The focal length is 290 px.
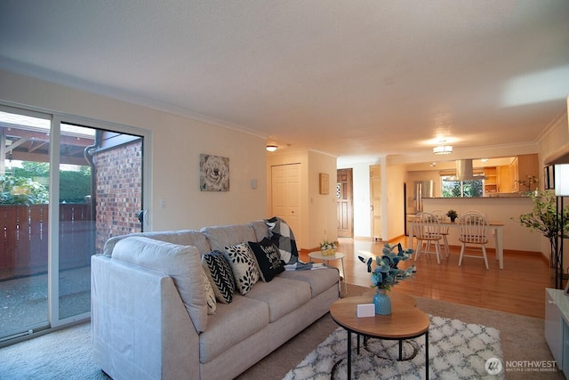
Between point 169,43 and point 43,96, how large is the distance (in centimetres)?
146

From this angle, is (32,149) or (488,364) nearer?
(488,364)

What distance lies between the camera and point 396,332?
1724 mm

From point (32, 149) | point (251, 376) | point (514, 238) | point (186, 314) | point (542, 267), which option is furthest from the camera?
point (514, 238)

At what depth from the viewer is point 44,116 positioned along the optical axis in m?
2.73

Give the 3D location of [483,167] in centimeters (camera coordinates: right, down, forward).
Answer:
(598, -67, 877)

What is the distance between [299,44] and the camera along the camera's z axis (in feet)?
6.97

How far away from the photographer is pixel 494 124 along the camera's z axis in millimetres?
4445

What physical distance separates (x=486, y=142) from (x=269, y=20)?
5.99 meters

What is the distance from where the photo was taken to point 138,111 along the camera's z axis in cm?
331

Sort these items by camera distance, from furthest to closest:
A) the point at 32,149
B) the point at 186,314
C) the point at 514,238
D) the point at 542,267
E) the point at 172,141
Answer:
the point at 514,238 > the point at 542,267 > the point at 172,141 > the point at 32,149 > the point at 186,314

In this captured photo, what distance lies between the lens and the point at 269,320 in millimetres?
2193

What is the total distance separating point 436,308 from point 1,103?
4.56 metres

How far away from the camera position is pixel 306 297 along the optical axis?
103 inches

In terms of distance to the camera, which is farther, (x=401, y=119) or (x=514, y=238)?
(x=514, y=238)

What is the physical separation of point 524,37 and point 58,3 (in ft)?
9.83

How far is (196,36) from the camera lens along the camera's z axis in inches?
79.5

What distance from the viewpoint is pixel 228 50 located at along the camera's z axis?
2.22 metres

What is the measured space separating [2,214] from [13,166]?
1.42ft

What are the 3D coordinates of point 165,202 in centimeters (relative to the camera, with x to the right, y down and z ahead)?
(-145, 15, 356)

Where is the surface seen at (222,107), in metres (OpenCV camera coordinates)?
(-0.76, -1.02, 3.60)

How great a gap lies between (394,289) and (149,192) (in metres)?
3.31

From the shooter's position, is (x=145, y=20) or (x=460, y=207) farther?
(x=460, y=207)
